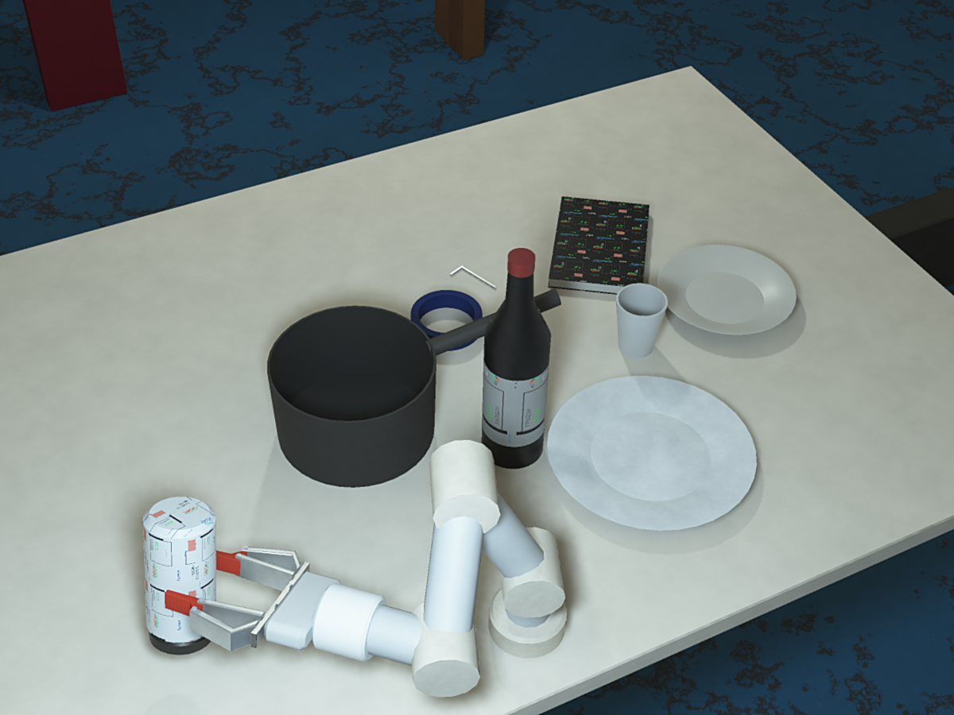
[INFO] Euclidean the pot at <361, 384>–the plate at <727, 289>: 0.5 meters
[INFO] the pot at <361, 384> distance from lens: 1.7 meters
[INFO] the book at <599, 245> depth estimate: 1.9 meters
[INFO] camera range to point <461, 414>: 1.7 meters
[INFO] sensor-to-plate at <727, 289> distance: 1.9 meters
[INFO] deeper object, the cup at <639, 318> vs point <177, 600>: The cup at <639, 318>
